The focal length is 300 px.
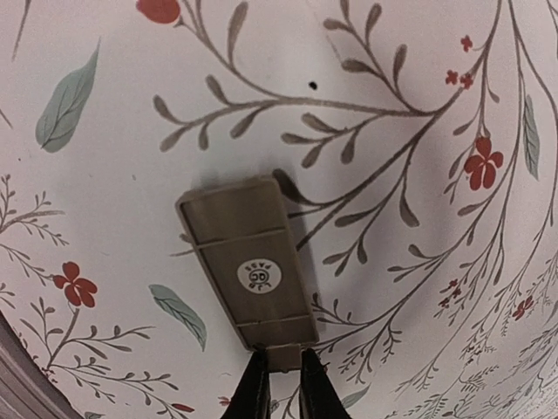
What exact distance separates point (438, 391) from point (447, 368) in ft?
0.083

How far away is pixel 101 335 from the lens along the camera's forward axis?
0.298 feet

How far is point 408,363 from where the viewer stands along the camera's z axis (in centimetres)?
10.8

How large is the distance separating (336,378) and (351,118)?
10.0 cm

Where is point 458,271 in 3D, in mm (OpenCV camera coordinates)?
(60, 22, 87)

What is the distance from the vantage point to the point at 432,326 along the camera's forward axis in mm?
98

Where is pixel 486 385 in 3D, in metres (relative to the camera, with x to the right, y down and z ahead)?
(0.133, 0.114, 0.135)

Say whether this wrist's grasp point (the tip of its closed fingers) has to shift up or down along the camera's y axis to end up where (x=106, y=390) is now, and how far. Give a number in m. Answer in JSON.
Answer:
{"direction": "down", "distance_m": 0.037}

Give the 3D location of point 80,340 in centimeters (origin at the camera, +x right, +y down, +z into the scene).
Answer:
(-8.0, 5.3, 9.2)

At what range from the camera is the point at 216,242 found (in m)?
0.071

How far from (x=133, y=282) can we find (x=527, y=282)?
152 millimetres

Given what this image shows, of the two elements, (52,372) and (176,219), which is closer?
(176,219)

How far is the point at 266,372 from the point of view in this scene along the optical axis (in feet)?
0.266

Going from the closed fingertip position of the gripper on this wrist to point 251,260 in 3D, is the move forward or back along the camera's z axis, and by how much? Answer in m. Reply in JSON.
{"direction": "back", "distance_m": 0.020}

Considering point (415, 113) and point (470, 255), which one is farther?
point (470, 255)

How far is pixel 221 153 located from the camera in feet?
0.216

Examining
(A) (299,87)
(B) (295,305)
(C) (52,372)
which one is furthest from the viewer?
(C) (52,372)

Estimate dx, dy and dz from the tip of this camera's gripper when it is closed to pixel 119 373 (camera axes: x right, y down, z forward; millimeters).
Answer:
(-71, 19, 8)

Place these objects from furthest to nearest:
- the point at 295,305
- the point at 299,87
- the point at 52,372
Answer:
the point at 52,372, the point at 295,305, the point at 299,87

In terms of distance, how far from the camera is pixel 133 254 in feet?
0.249

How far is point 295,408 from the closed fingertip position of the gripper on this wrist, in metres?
0.048

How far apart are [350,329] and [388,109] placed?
71 mm

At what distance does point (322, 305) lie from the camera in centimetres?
8.8

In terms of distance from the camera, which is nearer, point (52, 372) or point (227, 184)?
point (227, 184)

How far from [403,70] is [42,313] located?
0.145 meters

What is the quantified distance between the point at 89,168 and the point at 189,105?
3.2 centimetres

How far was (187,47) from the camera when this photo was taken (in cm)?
5.5
